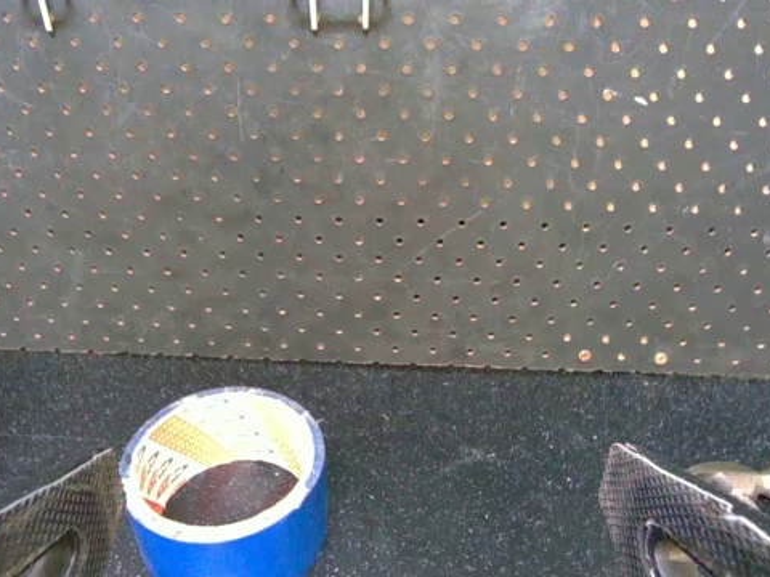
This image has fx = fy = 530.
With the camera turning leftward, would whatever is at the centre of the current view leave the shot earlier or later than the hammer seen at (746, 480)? later
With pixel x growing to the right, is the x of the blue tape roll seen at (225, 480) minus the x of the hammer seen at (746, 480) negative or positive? negative
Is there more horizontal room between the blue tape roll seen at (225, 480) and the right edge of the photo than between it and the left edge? yes
